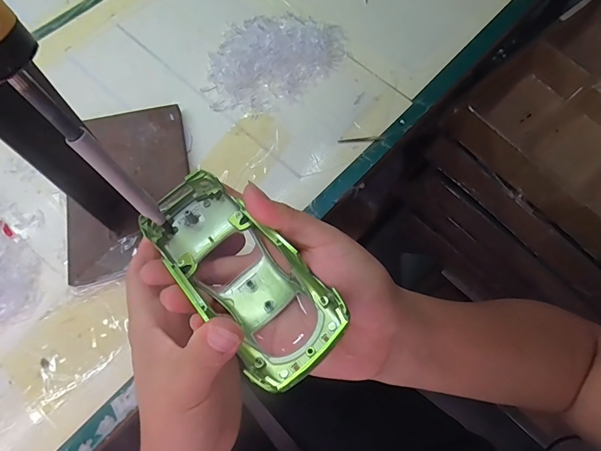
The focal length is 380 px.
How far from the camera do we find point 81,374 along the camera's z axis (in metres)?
0.279

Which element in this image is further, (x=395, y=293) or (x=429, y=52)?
(x=429, y=52)

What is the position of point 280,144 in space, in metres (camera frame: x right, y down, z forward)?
(-0.018, -0.073, 0.350)

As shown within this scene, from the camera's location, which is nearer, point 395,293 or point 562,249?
point 395,293

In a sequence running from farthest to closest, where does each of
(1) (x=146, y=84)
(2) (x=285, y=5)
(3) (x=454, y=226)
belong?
(3) (x=454, y=226) → (2) (x=285, y=5) → (1) (x=146, y=84)

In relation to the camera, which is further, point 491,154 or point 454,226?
point 454,226

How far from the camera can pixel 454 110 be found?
44.3 cm

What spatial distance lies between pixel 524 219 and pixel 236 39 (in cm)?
37.1

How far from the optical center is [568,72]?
0.451 metres

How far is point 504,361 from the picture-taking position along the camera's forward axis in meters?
0.241

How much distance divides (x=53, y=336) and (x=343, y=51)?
0.358 metres

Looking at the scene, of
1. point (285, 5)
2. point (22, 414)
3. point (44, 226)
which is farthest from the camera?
point (285, 5)

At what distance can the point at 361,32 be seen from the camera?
1.286 ft

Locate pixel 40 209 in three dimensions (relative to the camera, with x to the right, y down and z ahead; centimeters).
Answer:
(-21.8, -1.3, 32.3)

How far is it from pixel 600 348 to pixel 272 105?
325 millimetres

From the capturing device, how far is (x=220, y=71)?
0.371 metres

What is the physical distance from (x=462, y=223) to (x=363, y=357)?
384mm

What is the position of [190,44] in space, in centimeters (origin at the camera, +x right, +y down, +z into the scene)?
(-11.2, -18.4, 39.0)

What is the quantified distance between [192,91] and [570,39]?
556mm

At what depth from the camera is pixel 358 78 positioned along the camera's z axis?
37.6 cm

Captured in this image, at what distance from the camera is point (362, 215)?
3.034ft

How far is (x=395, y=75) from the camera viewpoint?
37.9cm

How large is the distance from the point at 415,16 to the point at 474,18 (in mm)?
62
